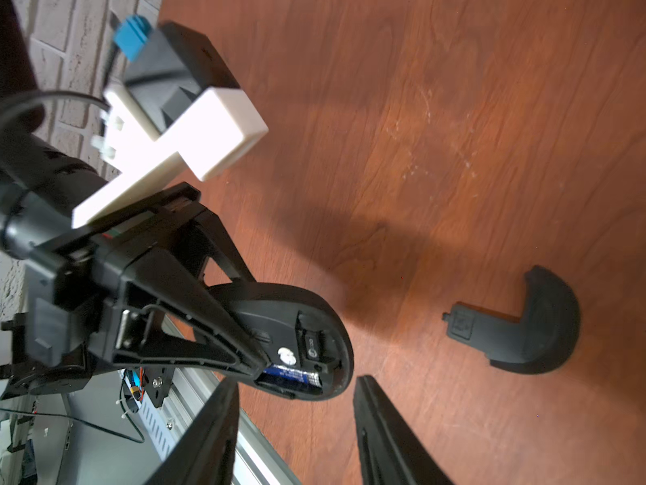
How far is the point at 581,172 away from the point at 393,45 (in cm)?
14.8

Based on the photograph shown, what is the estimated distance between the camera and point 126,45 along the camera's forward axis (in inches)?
4.13

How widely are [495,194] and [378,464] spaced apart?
5.91 inches

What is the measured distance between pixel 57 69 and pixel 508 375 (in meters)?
0.76

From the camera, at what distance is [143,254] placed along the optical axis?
0.12 metres

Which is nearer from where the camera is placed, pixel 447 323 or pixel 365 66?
pixel 447 323

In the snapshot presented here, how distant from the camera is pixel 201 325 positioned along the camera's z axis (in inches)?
5.08

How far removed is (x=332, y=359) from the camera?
0.453 ft

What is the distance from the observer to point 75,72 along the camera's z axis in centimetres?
48.2

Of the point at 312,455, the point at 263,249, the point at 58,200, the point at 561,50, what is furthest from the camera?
the point at 263,249

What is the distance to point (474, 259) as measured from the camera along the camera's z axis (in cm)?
17.1

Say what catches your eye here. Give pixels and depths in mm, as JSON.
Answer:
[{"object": "receiver", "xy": [313, 344], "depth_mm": 135}, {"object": "mouse", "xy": [303, 308], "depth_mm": 132}]

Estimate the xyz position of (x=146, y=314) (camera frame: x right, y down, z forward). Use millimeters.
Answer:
(-88, 33, 128)

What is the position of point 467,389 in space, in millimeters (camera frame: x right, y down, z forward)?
(84, 80, 167)

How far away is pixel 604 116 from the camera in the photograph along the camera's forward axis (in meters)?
0.15

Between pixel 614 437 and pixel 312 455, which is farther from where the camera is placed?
pixel 312 455

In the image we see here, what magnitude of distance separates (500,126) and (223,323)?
189 mm

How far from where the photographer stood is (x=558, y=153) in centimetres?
15.4
